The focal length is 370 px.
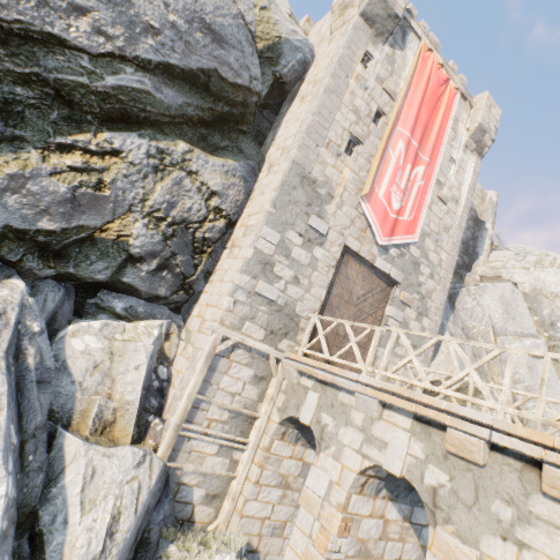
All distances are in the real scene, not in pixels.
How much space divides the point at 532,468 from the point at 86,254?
32.0ft

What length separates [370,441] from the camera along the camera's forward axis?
767cm

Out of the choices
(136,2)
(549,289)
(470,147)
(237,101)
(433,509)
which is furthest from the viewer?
(549,289)

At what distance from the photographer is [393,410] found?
752cm

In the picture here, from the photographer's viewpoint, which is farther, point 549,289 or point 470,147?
point 549,289

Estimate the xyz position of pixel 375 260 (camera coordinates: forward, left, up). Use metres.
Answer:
(12.95, -3.48, 0.74)

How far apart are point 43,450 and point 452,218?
1537cm

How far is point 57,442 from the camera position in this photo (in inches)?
304

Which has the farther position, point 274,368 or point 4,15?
point 274,368

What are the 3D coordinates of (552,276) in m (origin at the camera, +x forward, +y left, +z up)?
(20.68, -16.29, 0.23)

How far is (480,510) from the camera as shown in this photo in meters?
5.62

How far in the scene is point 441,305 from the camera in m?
14.9

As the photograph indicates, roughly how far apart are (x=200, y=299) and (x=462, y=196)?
40.3ft

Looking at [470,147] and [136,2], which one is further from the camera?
[470,147]

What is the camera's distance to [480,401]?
5973mm

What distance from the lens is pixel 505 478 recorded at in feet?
18.1

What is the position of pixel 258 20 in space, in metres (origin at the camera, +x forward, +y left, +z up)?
(12.79, 0.77, 9.49)

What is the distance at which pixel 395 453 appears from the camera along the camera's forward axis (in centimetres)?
703

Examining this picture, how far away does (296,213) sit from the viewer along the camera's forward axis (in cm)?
1111

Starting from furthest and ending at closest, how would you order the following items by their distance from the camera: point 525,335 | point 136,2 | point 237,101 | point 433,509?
point 525,335
point 237,101
point 136,2
point 433,509

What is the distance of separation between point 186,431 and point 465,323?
13994 mm

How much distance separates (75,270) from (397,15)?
1378cm

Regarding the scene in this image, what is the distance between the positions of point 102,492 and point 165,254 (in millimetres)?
5454
